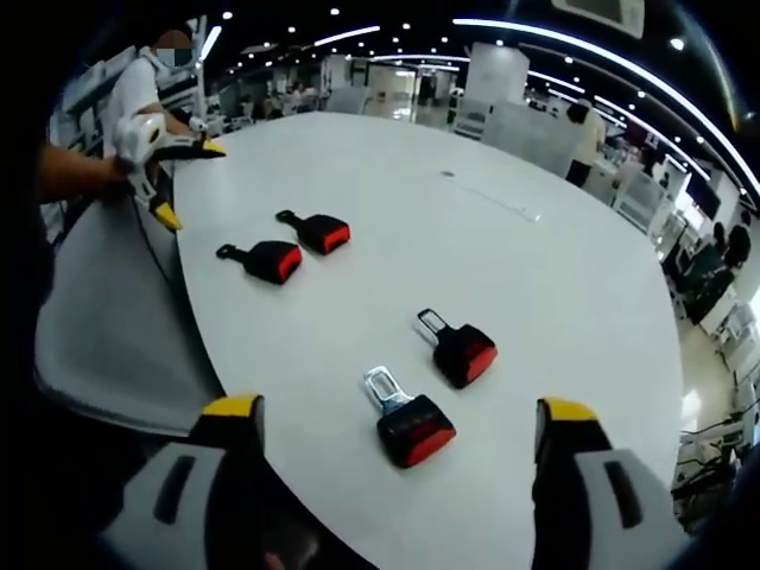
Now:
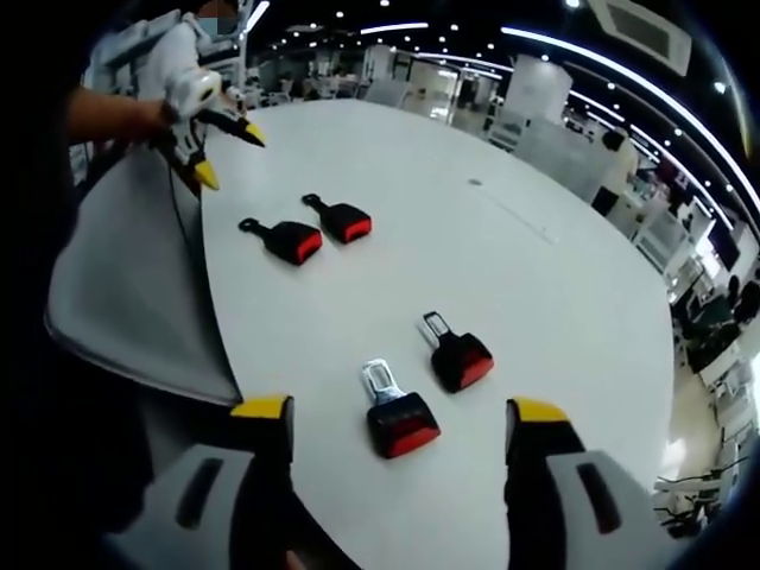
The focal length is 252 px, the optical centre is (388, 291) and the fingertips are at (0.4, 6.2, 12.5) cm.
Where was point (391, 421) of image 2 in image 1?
[403, 428]
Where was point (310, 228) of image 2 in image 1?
[288, 244]
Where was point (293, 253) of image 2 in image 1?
[275, 272]
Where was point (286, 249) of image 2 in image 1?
[267, 270]
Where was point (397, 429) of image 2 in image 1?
[411, 436]
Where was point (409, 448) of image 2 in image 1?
[425, 454]
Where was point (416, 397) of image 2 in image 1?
[424, 399]
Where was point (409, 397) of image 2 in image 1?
[417, 400]
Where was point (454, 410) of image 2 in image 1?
[465, 406]
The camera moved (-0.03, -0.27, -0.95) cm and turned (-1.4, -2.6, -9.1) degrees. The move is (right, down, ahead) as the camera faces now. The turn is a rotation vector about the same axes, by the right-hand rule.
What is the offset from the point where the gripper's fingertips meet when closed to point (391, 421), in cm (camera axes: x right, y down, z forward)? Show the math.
In image 1: (403, 428)
Lens distortion: too large to triangulate
Depth by eye ≈ 17.3 cm
Right of the camera ≈ 0.2 cm
Down from the camera ≈ 9.9 cm
From the fingertips = (right, down, depth) − fingertips = (0.2, 9.9, 17.3) − (0.4, 6.2, 12.5) = (-0.2, 3.7, 4.8) cm
Between the fingers? no
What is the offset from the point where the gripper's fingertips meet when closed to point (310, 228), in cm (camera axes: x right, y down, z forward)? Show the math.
In image 1: (288, 244)
Lens distortion: small
Without the rotation = (288, 244) rotated by (1.4, 2.6, 9.1) degrees = (309, 224)
Disparity in y = 224 − 228 = -4 px, too small to triangulate
Depth by eye ≈ 30.8 cm
Right of the camera ≈ -10.1 cm
Down from the camera ≈ -8.1 cm
From the fingertips = (right, down, depth) − fingertips = (-10.1, -8.1, 30.8) − (0.4, 6.2, 12.5) = (-10.5, -14.3, 18.3) cm
Between the fingers? no
